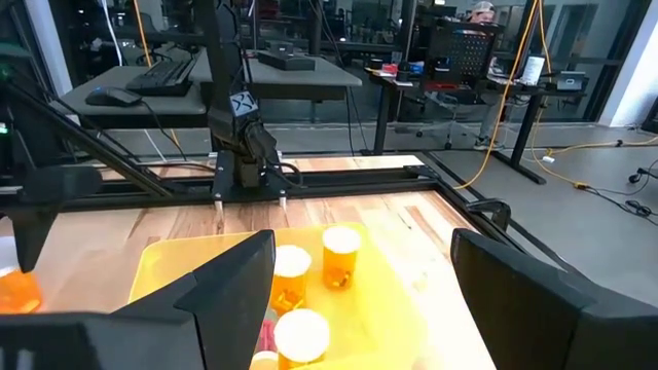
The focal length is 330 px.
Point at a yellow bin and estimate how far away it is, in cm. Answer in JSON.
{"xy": [371, 313], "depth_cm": 36.9}
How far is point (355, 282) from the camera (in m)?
0.408
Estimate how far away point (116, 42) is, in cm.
282.4
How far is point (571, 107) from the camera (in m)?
4.248
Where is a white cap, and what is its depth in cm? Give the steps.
Pixel: (302, 338)
Edge pixels: (273, 335), (329, 335)
Span in the image = 329 - 273 = 56 px
Real span ≈ 4.4 cm
Depth = focal length · real span / span in the image = 330 · 4.4 / 56 = 25.9 cm
